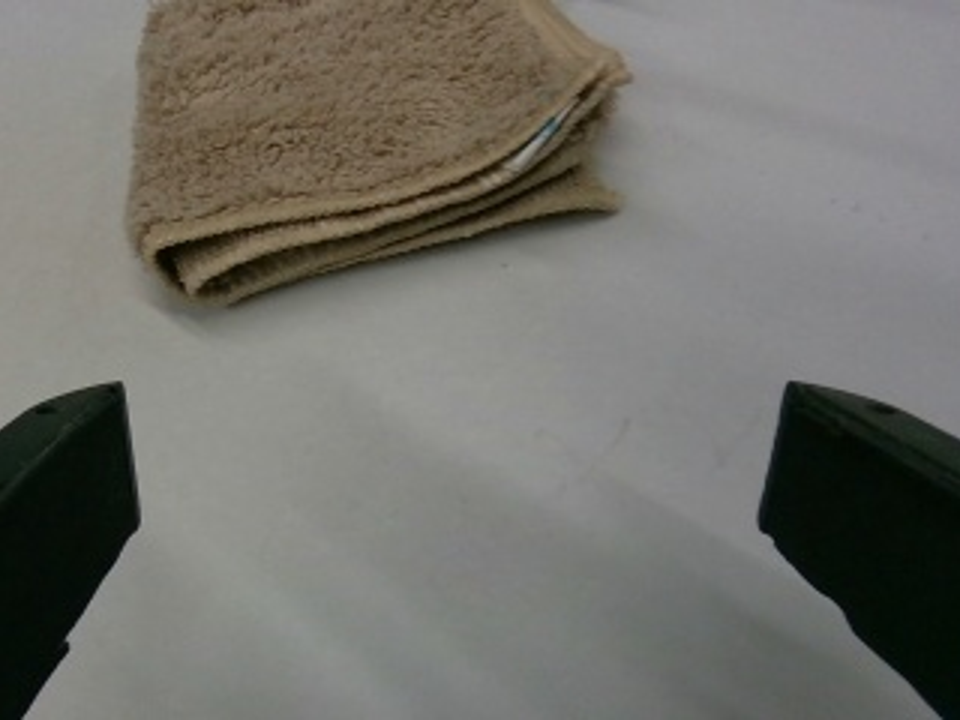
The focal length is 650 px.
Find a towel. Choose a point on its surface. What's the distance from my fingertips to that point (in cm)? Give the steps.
Where the fingertips would meet: at (437, 397), depth: about 11.2 cm
Towel: at (364, 136), depth: about 17.0 cm
Forward = object depth - fingertip depth = 17.0 - 11.2 = 5.8 cm
Right of the fingertips: about -1.4 cm
Down from the fingertips: about -6.5 cm
Distance = sqrt(forward^2 + right^2 + down^2) = sqrt(5.8^2 + (-1.4)^2 + (-6.5)^2) = 8.8 cm
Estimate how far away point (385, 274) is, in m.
0.167
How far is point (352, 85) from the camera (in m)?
0.181
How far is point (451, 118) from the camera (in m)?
0.171
